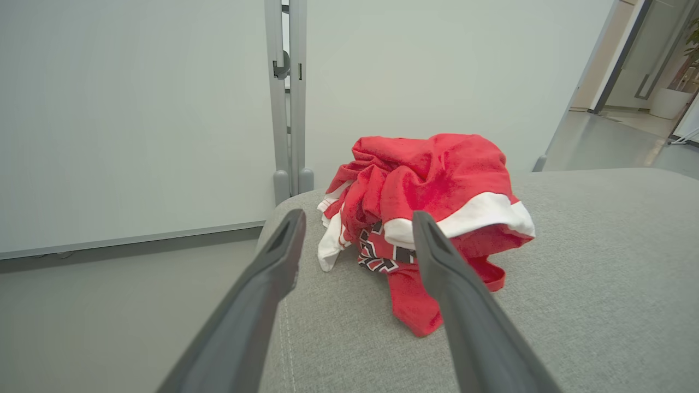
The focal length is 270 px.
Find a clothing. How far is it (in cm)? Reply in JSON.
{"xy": [431, 185], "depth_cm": 20.7}
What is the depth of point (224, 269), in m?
0.703
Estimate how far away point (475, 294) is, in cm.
7.2
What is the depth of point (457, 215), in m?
0.188
